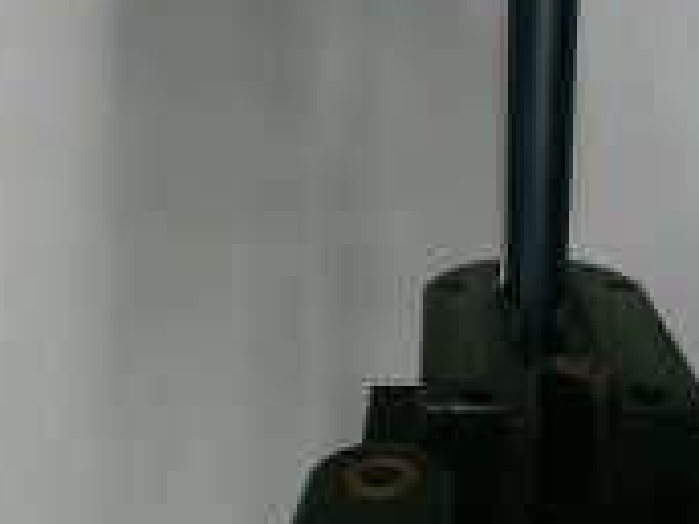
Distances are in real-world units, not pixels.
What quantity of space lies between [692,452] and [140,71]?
0.524 ft

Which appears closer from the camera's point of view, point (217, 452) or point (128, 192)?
point (217, 452)

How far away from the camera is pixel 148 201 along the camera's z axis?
0.190m

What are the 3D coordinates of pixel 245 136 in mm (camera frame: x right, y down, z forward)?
(-20, -25, 181)

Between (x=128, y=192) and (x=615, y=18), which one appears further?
(x=128, y=192)

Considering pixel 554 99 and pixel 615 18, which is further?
pixel 615 18

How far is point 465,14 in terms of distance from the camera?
0.538ft

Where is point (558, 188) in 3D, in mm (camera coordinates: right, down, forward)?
(20, -7, 84)

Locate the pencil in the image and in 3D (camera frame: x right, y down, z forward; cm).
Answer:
[546,46], at (1.8, -2.0, 8.1)

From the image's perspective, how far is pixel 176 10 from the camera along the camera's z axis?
199mm

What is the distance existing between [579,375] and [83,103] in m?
0.158

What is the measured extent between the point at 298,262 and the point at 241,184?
0.022m

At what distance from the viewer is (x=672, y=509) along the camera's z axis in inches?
2.78

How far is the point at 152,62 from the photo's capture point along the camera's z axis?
19.9 centimetres

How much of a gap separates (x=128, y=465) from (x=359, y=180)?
0.235ft

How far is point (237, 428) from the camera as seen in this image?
0.544 ft

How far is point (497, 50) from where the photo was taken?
0.159 meters

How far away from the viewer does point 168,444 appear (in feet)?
0.565
